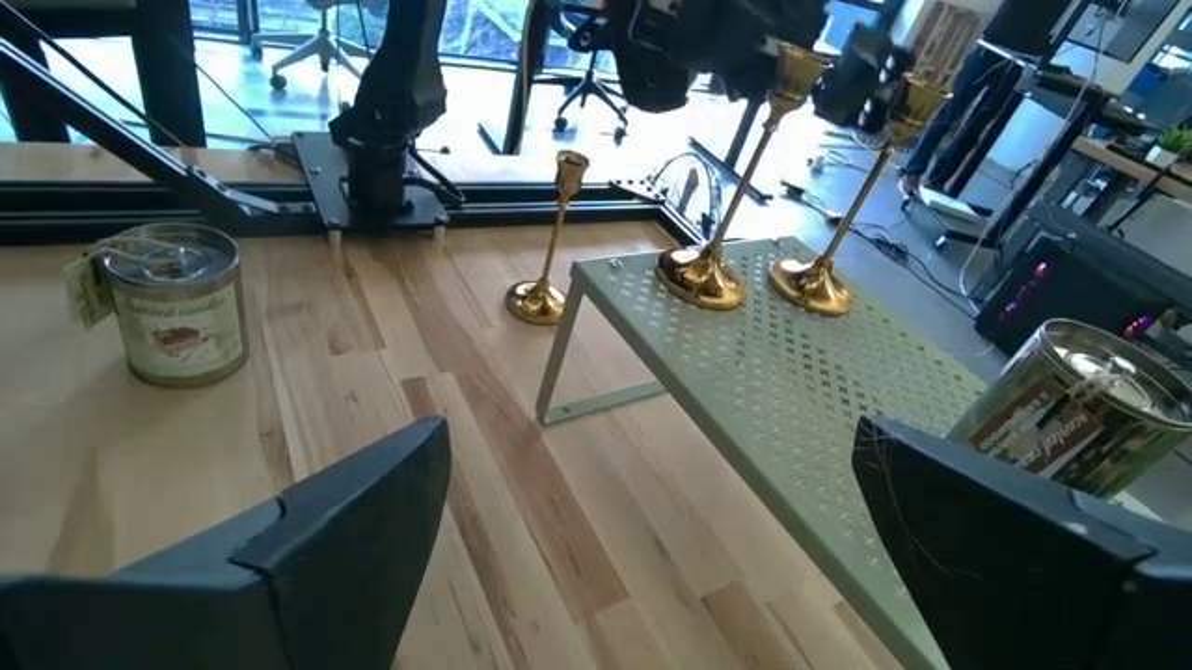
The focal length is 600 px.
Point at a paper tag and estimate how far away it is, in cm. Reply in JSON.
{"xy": [88, 294], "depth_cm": 38.7}
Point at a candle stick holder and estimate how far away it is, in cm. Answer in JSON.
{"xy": [805, 281], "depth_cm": 45.1}
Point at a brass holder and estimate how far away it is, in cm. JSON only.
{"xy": [535, 300], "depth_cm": 60.3}
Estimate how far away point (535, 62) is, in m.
2.708
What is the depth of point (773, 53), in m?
0.352
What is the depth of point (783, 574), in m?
0.446
